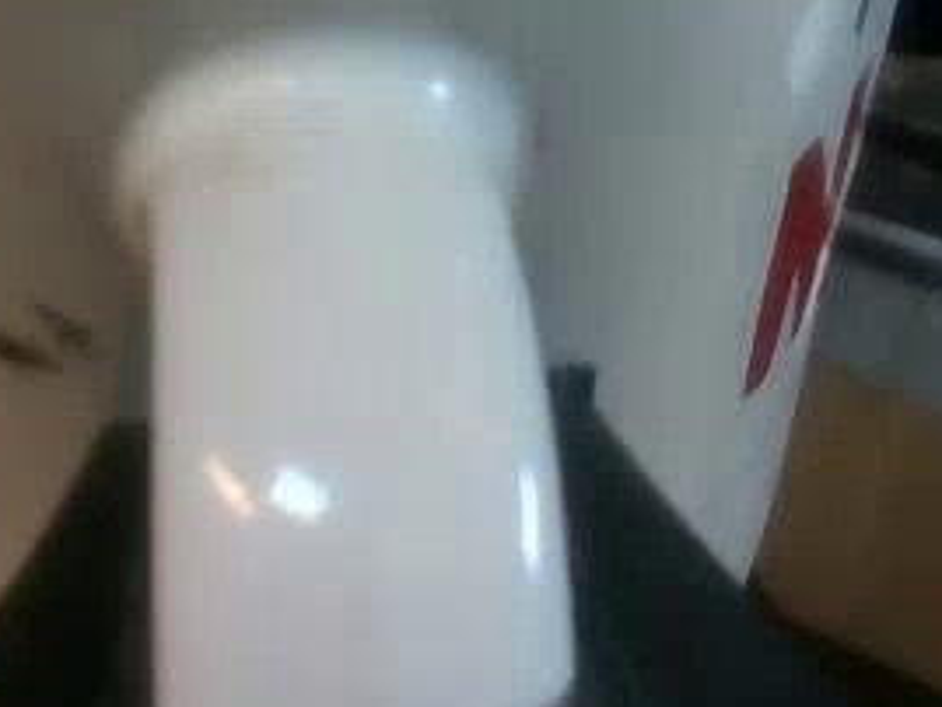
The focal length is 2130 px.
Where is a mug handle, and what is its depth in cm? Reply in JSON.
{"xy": [362, 554], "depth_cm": 8.9}
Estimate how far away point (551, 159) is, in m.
0.12
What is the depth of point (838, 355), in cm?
21.7
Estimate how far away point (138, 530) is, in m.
0.09
